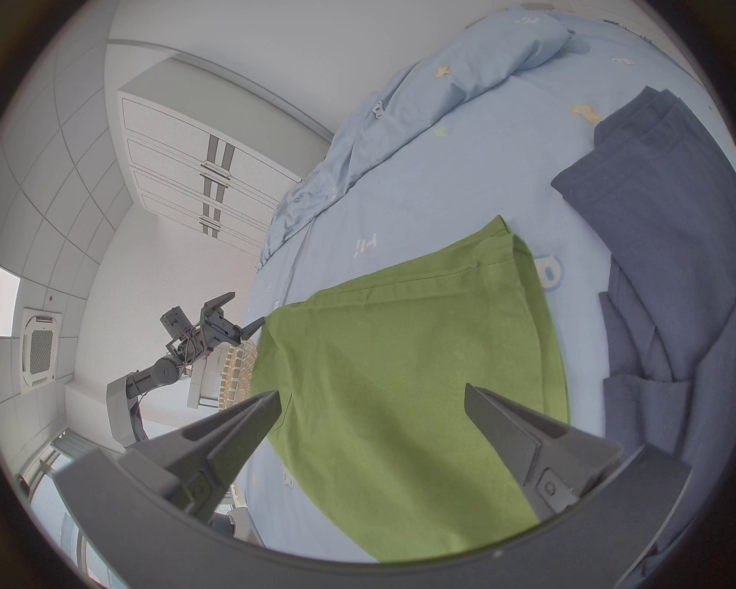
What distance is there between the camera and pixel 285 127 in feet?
3.416

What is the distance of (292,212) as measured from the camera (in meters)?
0.690

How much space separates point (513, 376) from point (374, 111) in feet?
1.856

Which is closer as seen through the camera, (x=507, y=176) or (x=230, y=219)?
(x=507, y=176)

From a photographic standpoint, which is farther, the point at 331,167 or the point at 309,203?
the point at 309,203

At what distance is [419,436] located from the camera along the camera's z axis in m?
0.129

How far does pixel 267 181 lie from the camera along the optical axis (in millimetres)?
1135

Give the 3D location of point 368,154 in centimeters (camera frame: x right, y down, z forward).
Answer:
(0.2, -31.3, 38.6)

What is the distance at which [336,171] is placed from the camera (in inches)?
18.38

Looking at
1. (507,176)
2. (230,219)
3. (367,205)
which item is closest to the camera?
(507,176)

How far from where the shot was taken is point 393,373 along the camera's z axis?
161 millimetres

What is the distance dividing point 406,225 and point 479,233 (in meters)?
0.108

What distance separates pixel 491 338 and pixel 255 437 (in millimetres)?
145

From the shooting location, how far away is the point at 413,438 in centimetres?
13.0

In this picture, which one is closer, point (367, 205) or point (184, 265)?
point (367, 205)

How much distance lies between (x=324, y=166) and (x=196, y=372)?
3.339 m

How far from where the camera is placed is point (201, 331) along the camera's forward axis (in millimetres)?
322

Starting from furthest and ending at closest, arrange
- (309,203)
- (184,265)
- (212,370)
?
1. (212,370)
2. (184,265)
3. (309,203)

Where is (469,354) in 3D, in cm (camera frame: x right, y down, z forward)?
(7.0, 4.1, 12.6)

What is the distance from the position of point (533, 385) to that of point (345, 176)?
527 millimetres

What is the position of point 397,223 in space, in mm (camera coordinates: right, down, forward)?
(41, -98, 262)

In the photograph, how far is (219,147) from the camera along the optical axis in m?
0.852

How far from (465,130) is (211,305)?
530 millimetres
